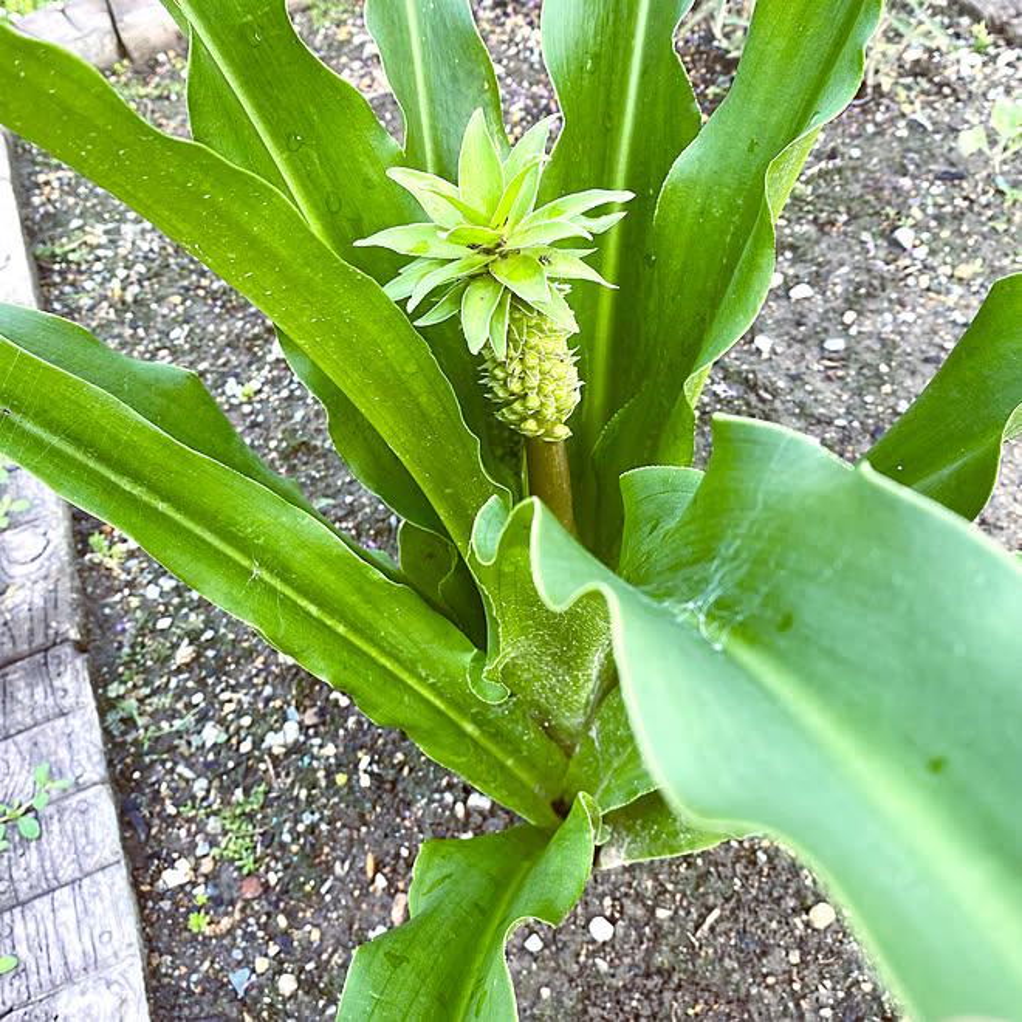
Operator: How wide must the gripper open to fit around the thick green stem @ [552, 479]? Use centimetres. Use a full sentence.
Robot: A grasp on the thick green stem @ [552, 479] requires a jaw opening of about 1.8 cm.
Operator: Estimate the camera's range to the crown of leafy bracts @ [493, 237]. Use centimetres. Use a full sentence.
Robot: The estimated depth of the crown of leafy bracts @ [493, 237] from the camera is 45.6 cm.
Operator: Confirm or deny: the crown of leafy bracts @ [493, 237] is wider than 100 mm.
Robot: No
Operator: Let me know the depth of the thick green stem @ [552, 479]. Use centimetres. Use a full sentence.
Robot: The thick green stem @ [552, 479] appears at a camera distance of 55.1 cm.
